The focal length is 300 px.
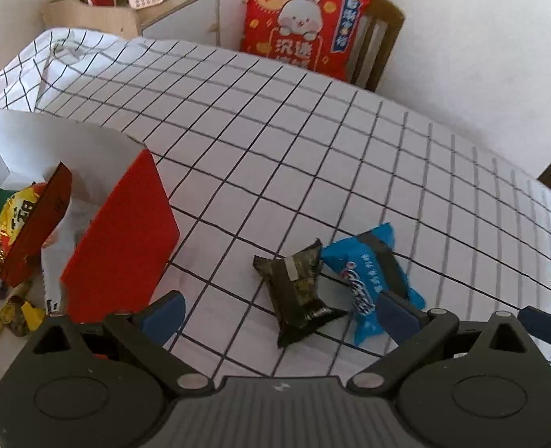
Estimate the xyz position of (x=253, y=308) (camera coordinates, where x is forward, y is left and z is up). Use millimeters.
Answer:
(225, 17, -66)

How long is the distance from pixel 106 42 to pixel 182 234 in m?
0.467

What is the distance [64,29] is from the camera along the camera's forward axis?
37.3cm

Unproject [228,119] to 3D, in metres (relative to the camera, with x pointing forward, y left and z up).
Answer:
(0.328, 0.055, 0.120)

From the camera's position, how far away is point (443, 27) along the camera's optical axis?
26.35 inches

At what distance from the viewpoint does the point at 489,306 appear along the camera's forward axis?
0.768 ft

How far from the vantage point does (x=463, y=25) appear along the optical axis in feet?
2.059

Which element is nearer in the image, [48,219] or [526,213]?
[48,219]

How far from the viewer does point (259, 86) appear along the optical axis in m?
0.366

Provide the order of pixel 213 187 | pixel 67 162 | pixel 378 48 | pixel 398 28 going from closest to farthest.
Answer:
pixel 67 162
pixel 213 187
pixel 398 28
pixel 378 48

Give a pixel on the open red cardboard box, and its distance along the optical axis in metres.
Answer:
(121, 243), 0.160 metres

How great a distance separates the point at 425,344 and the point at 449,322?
18 mm

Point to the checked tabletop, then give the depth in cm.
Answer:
(324, 155), 31.0 cm

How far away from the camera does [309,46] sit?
761mm

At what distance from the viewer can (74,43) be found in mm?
398

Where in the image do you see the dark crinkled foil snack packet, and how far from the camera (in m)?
(295, 290), 0.204 m

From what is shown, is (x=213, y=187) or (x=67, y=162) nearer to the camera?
(x=67, y=162)

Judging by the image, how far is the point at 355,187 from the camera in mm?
293

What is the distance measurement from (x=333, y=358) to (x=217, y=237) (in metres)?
0.138

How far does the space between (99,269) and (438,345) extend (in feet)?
0.528
